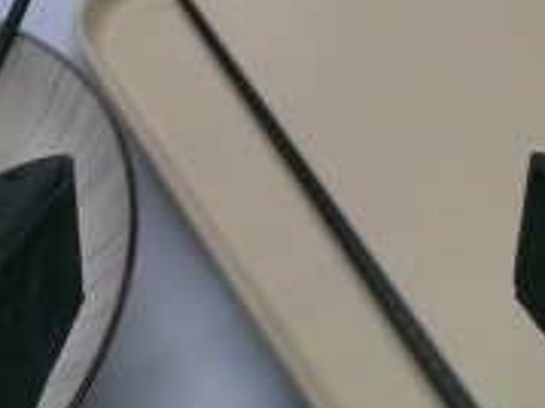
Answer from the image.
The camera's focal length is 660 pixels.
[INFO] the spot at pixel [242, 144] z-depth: 21.3 centimeters
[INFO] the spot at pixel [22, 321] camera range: 7.7 centimeters
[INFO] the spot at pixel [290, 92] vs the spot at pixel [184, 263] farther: the spot at pixel [290, 92]
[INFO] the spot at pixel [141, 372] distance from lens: 16.7 centimeters
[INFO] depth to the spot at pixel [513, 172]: 21.6 centimeters
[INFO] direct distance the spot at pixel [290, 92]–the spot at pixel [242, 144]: 3.0 centimeters
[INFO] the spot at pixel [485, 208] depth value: 20.6 centimeters
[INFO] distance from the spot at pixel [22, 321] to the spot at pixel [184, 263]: 11.1 centimeters
